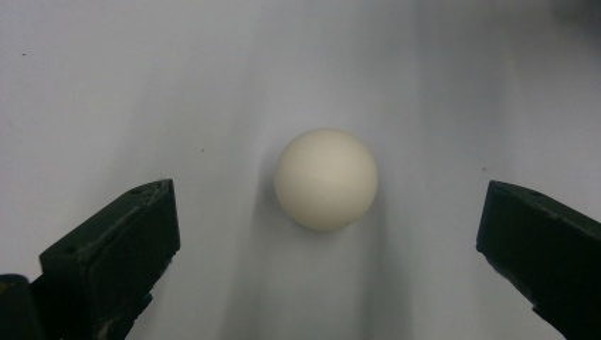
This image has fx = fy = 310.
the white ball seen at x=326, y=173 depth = 11 cm
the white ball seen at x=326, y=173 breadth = 4 cm
